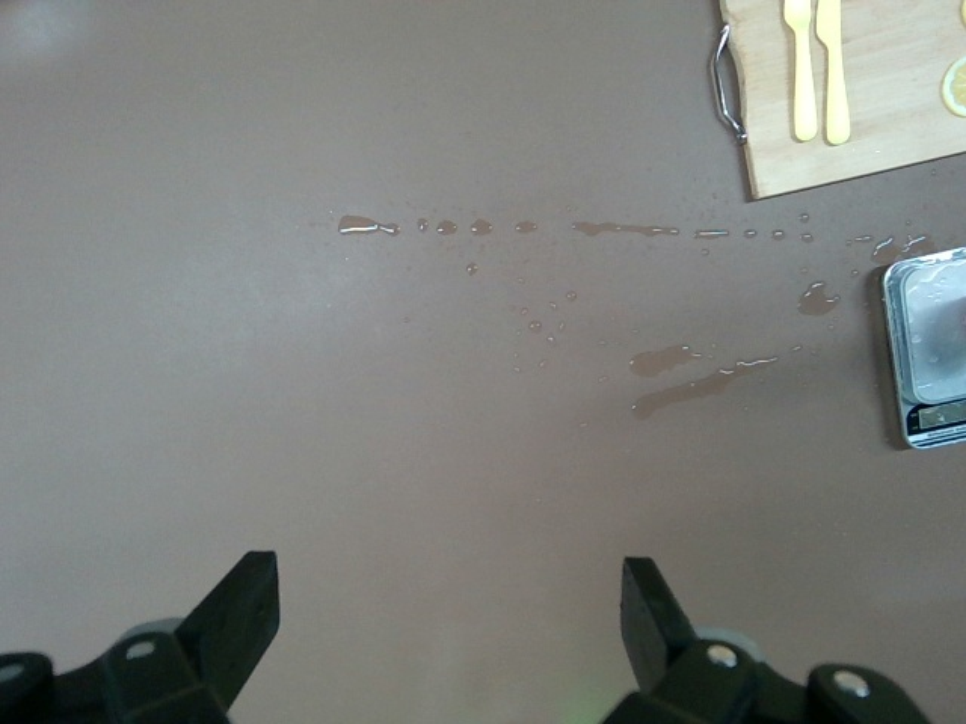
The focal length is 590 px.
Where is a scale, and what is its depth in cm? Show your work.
Pixel: (930, 349)
Edges: (923, 255), (923, 448)
Span in the image = 448 - 255 = 193 px
Physical span ≈ 20.6 cm
Distance from the camera = focal length * physical span / span in the image = 590 * 20.6 / 193 = 63.0 cm
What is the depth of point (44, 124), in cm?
60.9
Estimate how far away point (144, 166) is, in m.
0.613
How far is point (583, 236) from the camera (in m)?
0.618
